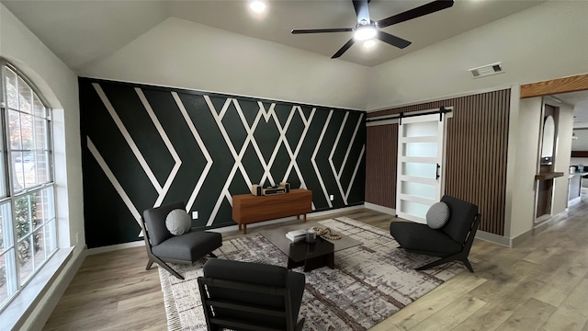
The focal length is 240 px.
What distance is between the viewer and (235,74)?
4.02 meters

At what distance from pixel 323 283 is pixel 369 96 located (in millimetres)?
4487

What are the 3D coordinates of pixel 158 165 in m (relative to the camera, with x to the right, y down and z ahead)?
(-2.23, -0.01, 3.91)

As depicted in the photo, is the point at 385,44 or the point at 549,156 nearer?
the point at 385,44

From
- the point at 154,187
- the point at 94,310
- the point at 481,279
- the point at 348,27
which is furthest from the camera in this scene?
the point at 154,187

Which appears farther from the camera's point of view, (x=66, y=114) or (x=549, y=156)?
(x=549, y=156)

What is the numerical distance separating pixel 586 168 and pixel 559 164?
526cm

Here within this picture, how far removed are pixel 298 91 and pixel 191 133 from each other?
87.3 inches

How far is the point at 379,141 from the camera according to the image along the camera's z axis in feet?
19.4

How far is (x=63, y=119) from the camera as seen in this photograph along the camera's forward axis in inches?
110

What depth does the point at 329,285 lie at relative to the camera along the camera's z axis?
266cm

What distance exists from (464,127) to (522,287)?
2684mm

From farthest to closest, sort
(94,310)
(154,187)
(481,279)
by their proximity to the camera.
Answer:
(154,187), (481,279), (94,310)

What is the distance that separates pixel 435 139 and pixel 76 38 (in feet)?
18.3

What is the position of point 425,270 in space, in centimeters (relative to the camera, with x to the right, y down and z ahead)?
(165, 132, 298)

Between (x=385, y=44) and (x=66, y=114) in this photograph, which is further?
(x=385, y=44)

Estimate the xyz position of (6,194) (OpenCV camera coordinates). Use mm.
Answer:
(-2254, 227, 1866)

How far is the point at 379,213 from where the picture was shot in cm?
576

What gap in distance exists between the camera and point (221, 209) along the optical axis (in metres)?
4.46

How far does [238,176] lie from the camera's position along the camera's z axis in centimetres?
461

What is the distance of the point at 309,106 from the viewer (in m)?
5.38

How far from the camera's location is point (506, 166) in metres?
3.77

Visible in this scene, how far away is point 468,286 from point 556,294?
823 millimetres
